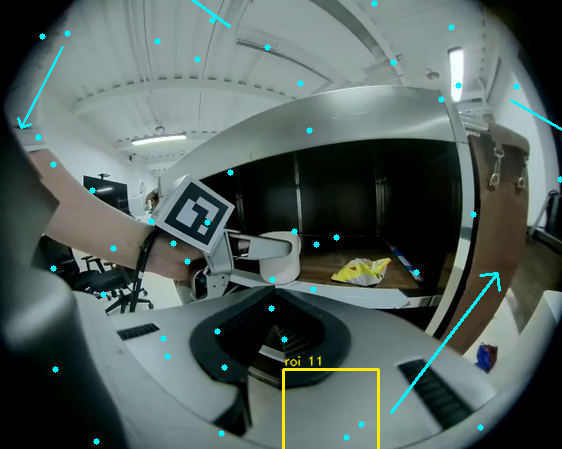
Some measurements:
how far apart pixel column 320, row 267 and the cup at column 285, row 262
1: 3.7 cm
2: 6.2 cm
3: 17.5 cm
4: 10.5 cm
4

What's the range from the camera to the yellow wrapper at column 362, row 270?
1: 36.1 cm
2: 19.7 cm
2

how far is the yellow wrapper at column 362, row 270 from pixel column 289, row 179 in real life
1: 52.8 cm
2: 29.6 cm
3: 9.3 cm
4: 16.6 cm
1

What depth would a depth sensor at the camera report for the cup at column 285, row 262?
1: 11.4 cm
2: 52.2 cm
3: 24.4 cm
3

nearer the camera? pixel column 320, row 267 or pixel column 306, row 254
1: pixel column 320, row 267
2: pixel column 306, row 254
1

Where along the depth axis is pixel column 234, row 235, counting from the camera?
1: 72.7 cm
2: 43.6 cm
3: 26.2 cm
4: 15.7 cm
4

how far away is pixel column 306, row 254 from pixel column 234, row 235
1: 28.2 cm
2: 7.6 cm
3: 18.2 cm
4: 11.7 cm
1

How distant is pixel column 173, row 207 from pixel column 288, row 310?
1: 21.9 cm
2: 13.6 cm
2

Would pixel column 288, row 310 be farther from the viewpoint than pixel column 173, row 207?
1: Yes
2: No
2

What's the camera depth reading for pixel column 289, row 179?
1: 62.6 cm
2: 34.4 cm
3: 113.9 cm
1

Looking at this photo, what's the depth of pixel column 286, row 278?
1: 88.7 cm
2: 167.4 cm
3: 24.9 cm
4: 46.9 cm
3

